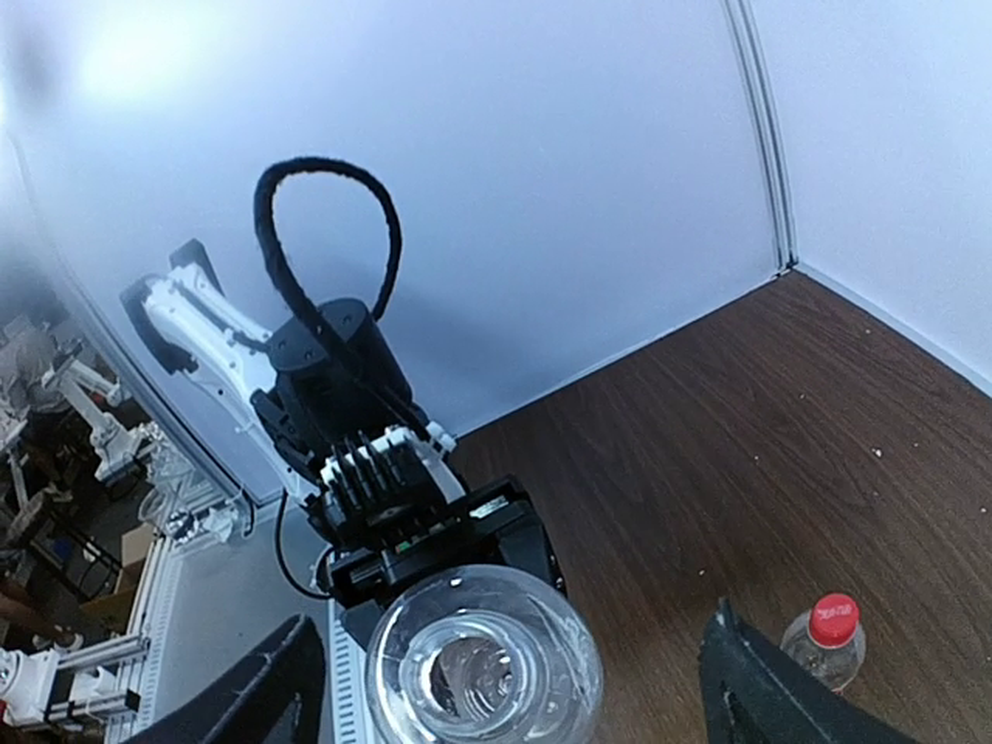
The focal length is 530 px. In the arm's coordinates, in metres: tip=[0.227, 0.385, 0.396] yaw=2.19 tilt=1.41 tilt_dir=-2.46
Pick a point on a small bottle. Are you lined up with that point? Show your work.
Small bottle: at (825, 639)
Spot straight below the gripper: (568, 708)
Offset right in the picture ≈ 0.112 m
Offset up in the picture ≈ 0.065 m
Picture right, in the arm's axes = (cos(yaw), sin(yaw)) = (cos(2.19), sin(2.19)) = (-0.580, 0.814)
Picture up, in the arm's axes = (-sin(yaw), cos(yaw)) = (-0.814, -0.580)
Move = offset right × picture right + offset up × picture up = 0.112 × (-0.580, 0.814) + 0.065 × (-0.814, -0.580) = (-0.118, 0.053) m
New position = tip + move = (0.227, 0.385) + (-0.118, 0.053) = (0.109, 0.438) m
Length of the move = √((-0.118)² + 0.053²) = 0.129 m
Lined up (within 0.02 m)? 0.129 ≥ 0.02, so no
